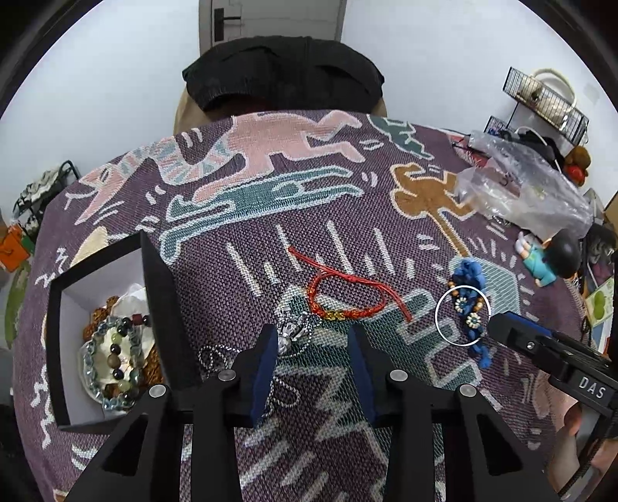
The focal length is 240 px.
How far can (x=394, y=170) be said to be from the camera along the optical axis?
296mm

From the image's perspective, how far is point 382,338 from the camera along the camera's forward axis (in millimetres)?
168

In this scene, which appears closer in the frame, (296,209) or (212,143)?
(296,209)

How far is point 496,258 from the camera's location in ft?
0.748

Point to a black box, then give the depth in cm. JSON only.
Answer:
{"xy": [158, 294], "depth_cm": 12.7}

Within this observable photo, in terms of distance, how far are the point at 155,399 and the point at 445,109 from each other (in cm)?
113.8

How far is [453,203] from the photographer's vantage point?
0.273 m

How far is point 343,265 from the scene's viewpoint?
20.2 cm

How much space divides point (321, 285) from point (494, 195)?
0.296 metres

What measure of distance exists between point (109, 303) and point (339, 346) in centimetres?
18.5

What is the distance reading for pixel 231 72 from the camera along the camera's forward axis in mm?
349

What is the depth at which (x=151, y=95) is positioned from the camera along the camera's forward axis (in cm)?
78.0

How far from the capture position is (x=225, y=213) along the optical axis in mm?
225

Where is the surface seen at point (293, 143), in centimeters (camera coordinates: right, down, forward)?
(-2.6, -18.0, 30.7)

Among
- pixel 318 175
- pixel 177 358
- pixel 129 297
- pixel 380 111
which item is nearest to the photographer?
pixel 177 358

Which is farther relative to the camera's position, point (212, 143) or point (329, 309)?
point (212, 143)

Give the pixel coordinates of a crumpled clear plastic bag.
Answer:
(522, 189)

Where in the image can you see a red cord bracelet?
(348, 305)

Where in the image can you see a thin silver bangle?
(286, 336)

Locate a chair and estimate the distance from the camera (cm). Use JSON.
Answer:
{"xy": [282, 73], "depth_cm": 40.1}

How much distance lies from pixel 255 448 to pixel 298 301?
0.370ft

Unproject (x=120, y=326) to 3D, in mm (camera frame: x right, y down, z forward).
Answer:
(-124, 38, 115)
